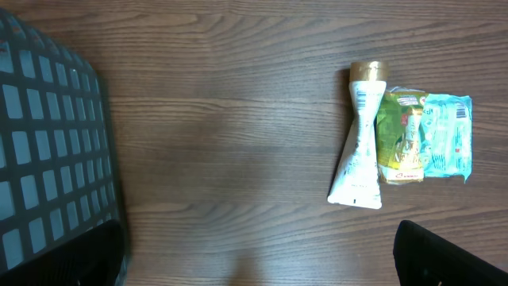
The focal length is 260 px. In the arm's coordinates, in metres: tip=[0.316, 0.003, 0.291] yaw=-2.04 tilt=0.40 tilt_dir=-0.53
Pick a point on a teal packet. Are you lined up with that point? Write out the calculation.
Teal packet: at (447, 116)
Going straight down, the gripper lands at: (248, 154)
Offset right in the image ≈ 0.286 m
Offset up in the image ≈ 0.062 m
Image right, in the arm's axes = (cos(yaw), sin(yaw)) = (cos(-2.04), sin(-2.04)) = (-0.452, -0.892)
Image up, in the arm's axes = (-sin(yaw), cos(yaw)) = (0.892, -0.452)
Move = offset right × image right + offset up × image up = 0.286 × (-0.452, -0.892) + 0.062 × (0.892, -0.452) = (-0.074, -0.283) m
New position = tip + move = (0.316, 0.003) + (-0.074, -0.283) = (0.242, -0.280) m
Distance to move = √((-0.074)² + (-0.283)²) = 0.293 m
Lined up (within 0.02 m)? 0.293 ≥ 0.02, so no
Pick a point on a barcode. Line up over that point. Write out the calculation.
Barcode: at (360, 94)
Going straight down, the gripper lands at: (248, 154)
Offset right in the image ≈ 0.145 m
Offset up in the image ≈ 0.088 m
Image right, in the arm's axes = (cos(yaw), sin(yaw)) = (cos(-2.04), sin(-2.04)) = (-0.452, -0.892)
Image up, in the arm's axes = (-sin(yaw), cos(yaw)) = (0.892, -0.452)
Move = offset right × image right + offset up × image up = 0.145 × (-0.452, -0.892) + 0.088 × (0.892, -0.452) = (0.013, -0.169) m
New position = tip + move = (0.316, 0.003) + (0.013, -0.169) = (0.329, -0.166) m
Distance to move = √(0.013² + (-0.169)²) = 0.169 m
Lined up already (within 0.02 m)? 0.169 ≥ 0.02, so no
